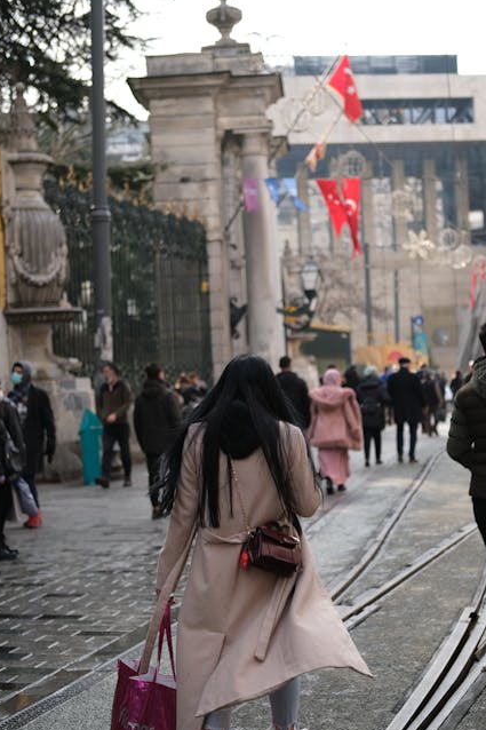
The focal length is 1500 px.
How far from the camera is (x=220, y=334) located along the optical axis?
29.2 metres

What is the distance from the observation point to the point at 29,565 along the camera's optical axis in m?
11.7

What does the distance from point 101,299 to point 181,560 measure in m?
12.6

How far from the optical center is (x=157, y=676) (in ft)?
16.7

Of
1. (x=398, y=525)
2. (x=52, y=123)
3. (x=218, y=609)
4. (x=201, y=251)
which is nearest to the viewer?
(x=218, y=609)

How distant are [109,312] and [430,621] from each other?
995 cm

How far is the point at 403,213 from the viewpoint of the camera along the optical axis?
152 feet

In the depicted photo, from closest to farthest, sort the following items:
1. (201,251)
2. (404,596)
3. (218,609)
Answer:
(218,609) < (404,596) < (201,251)

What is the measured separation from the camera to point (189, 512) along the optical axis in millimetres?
5170

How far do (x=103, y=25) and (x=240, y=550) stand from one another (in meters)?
11.5

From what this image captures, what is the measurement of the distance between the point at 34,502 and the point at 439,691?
8358 millimetres

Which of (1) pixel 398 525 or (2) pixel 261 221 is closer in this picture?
(1) pixel 398 525

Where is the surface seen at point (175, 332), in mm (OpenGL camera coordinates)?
(-1129, 545, -25189)

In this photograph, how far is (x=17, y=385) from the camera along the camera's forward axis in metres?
15.6

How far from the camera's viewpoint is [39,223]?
60.3 ft

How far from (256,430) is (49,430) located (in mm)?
9765

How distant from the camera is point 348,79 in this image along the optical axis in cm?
3152

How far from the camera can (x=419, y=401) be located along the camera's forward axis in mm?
22841

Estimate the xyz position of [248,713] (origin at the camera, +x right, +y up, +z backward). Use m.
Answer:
(0.02, -1.48, -6.36)

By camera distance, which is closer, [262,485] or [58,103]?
[262,485]

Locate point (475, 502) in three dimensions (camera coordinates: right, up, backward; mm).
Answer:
(1075, -638, -6955)

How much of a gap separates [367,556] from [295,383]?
5.86m

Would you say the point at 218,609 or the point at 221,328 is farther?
the point at 221,328
